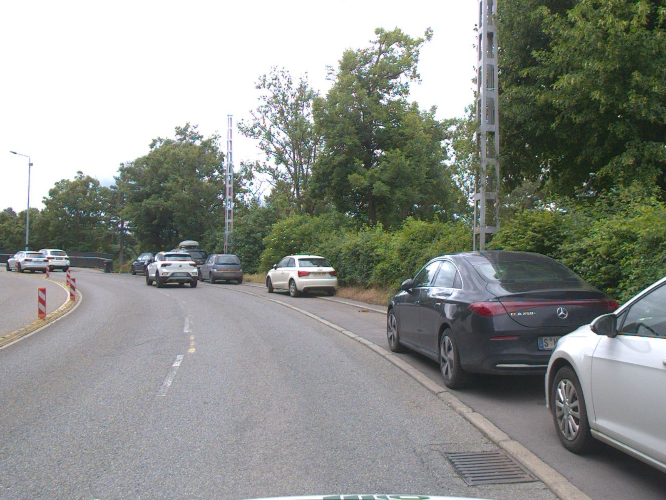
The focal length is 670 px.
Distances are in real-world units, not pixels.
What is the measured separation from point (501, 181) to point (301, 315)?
620 centimetres

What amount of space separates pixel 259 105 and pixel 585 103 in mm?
36442

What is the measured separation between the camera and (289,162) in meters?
46.6

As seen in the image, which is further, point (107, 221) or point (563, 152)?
point (107, 221)

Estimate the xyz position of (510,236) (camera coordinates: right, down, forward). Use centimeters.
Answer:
(327, -24, 1233)

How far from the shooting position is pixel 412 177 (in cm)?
2762

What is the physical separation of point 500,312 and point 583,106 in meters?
7.09

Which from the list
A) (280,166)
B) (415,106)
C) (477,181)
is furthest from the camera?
(280,166)

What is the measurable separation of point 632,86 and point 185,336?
876 cm

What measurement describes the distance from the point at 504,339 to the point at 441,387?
3.93ft

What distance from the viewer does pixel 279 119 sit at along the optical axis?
154 feet

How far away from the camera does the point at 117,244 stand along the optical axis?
70.5 metres

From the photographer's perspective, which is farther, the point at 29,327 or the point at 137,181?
the point at 137,181

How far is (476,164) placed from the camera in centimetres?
1341

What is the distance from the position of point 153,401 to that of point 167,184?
3590cm

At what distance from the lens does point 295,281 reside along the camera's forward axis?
23742 mm

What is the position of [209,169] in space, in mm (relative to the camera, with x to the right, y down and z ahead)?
(-7754, -4812, 42244)

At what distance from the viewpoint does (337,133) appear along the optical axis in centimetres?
2823

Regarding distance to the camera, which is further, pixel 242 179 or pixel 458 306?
pixel 242 179

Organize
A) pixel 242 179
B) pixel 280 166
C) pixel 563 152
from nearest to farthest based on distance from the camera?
pixel 563 152, pixel 242 179, pixel 280 166

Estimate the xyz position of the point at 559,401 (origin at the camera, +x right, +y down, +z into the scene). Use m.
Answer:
(1.82, 1.16, 5.40)

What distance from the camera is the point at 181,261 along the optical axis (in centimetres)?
2965

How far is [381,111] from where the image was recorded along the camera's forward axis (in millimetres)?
29202
